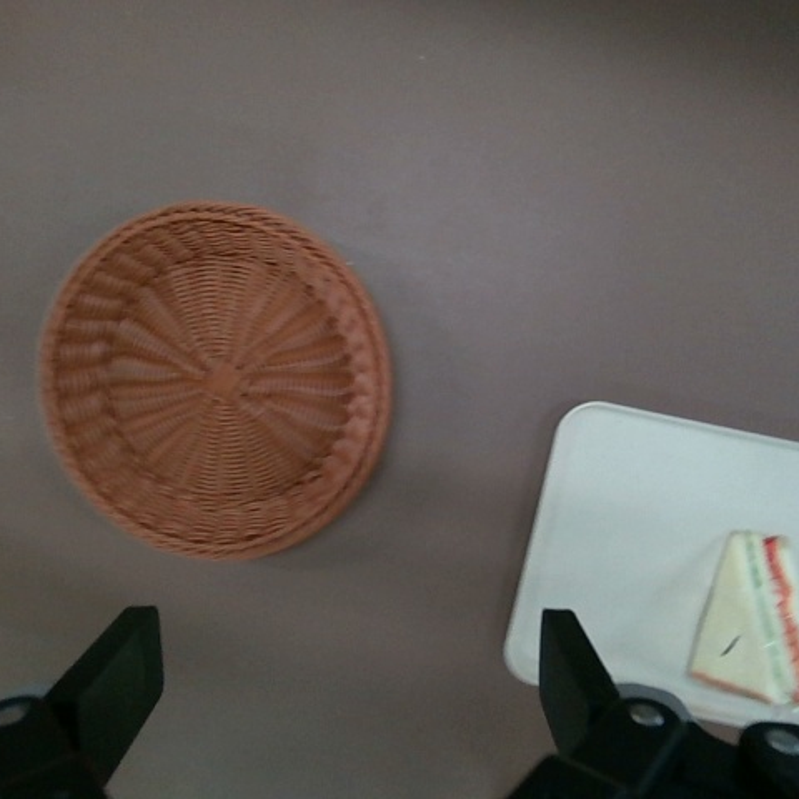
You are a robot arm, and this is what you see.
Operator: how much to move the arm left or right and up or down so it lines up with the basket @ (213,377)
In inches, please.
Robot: left by 6.0 inches, up by 0.5 inches
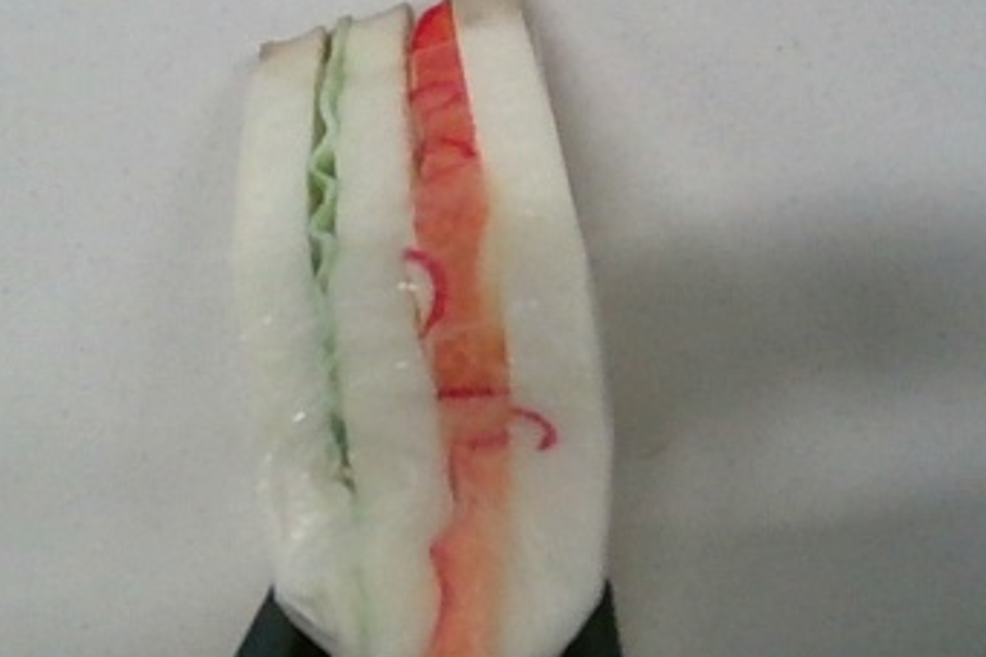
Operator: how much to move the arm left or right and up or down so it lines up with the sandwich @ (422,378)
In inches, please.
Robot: left by 0.0 inches, up by 1.7 inches
